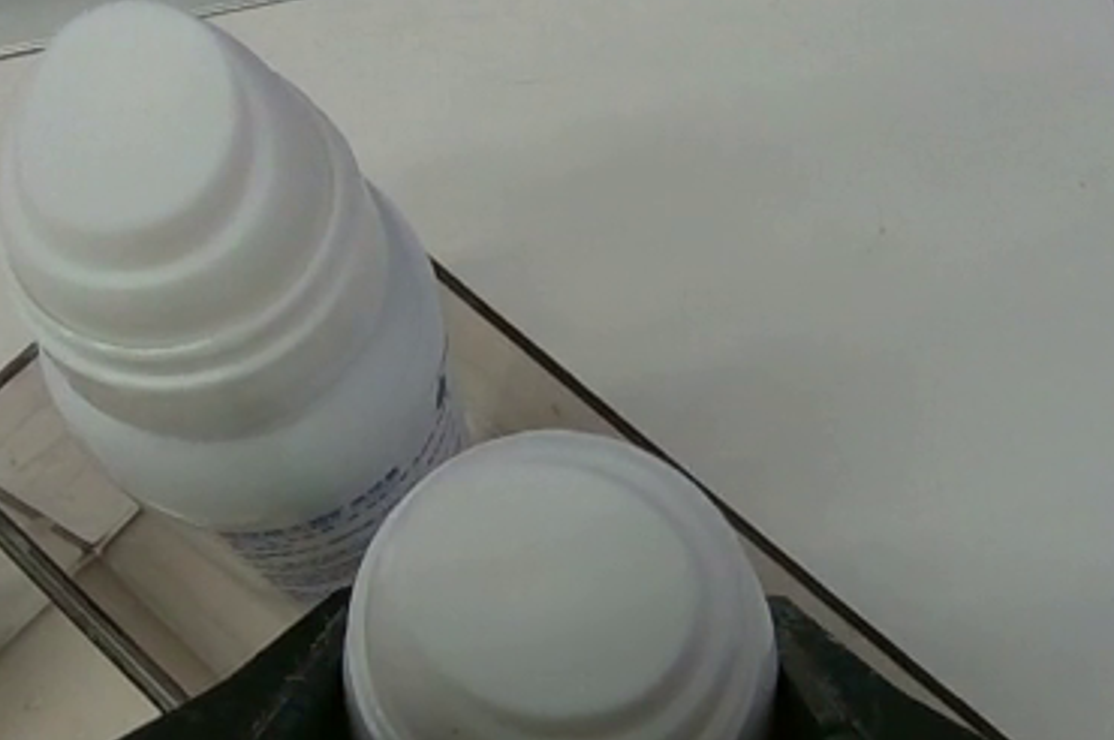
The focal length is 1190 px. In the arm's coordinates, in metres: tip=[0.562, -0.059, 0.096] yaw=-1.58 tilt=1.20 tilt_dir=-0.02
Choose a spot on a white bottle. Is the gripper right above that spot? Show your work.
White bottle: at (224, 293)
Where the gripper would land: (558, 618)
Offset right in the picture ≈ -0.028 m
Offset up in the picture ≈ 0.015 m
Picture right, in the arm's axes = (cos(yaw), sin(yaw)) = (cos(-1.58), sin(-1.58)) = (-0.009, -1.000)
Picture up, in the arm's axes = (-sin(yaw), cos(yaw)) = (1.000, -0.009)
Move = offset right × picture right + offset up × picture up = -0.028 × (-0.009, -1.000) + 0.015 × (1.000, -0.009) = (0.015, 0.028) m
Target = tip + move = (0.562, -0.059) + (0.015, 0.028) = (0.577, -0.031) m
Length of the move = √(0.015² + 0.028²) = 0.032 m
Lined up (within 0.02 m)? 0.032 ≥ 0.02, so no
